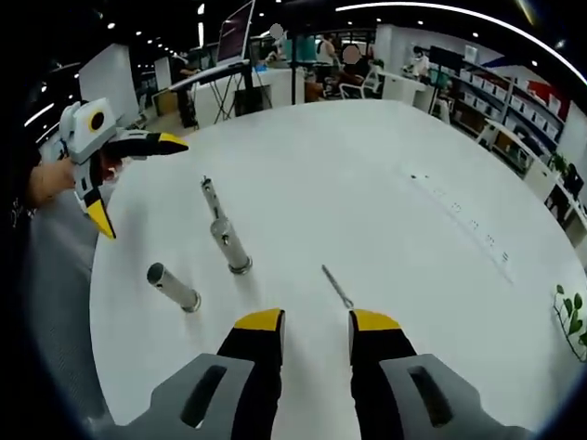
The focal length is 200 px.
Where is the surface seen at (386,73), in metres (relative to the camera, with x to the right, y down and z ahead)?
(1.537, -2.534, 2.386)

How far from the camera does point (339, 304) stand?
16.6 cm

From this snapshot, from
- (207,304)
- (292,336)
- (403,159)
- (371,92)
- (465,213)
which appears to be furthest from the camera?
(371,92)

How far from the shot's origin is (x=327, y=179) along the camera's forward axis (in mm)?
291

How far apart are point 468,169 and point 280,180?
45.5cm

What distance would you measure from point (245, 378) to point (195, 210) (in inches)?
10.01

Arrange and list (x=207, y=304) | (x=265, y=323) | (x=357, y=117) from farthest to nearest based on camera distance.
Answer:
(x=357, y=117) → (x=207, y=304) → (x=265, y=323)

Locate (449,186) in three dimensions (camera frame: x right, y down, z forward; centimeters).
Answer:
(29.1, -6.6, 28.2)

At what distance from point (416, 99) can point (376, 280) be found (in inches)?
155.40

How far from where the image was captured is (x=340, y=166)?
0.315 metres

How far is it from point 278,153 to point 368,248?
9.48 inches

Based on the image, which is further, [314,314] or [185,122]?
[185,122]

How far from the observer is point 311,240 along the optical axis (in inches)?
8.55

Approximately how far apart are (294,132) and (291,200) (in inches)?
9.18

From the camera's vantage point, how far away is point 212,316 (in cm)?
16.2

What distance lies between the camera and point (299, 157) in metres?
0.339

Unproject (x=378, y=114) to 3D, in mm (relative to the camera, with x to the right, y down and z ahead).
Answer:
(272, -348, 533)

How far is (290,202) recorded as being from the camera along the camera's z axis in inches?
10.20

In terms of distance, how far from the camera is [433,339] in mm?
128

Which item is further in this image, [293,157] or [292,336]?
[293,157]

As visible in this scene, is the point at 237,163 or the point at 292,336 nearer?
the point at 292,336

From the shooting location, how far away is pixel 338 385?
0.115 m

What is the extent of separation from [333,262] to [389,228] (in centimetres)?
8.8
